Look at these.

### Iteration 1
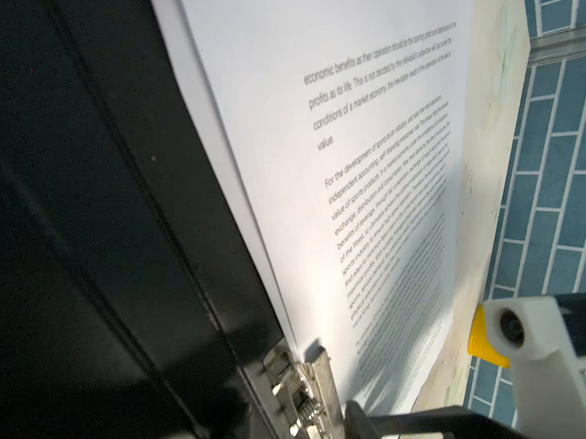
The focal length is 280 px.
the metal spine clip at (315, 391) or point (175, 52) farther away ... the metal spine clip at (315, 391)
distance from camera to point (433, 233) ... 21.7 centimetres

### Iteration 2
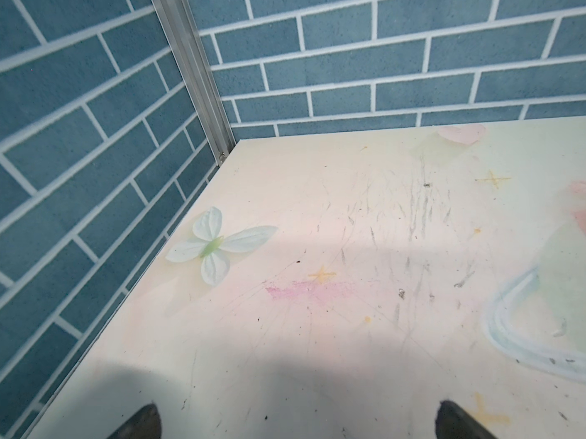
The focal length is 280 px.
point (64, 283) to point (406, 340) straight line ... 32.5 centimetres
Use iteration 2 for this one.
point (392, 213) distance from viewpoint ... 27.6 centimetres
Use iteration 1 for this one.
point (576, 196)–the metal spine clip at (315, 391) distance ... 64.8 centimetres
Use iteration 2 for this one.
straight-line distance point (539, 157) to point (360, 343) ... 27.4 centimetres
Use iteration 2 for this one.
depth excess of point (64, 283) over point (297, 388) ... 10.3 centimetres
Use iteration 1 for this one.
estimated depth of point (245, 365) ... 8.5 centimetres
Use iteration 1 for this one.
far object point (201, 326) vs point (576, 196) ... point (576, 196)
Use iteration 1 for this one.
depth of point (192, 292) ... 7.0 centimetres
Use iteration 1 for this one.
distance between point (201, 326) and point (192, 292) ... 1.0 centimetres
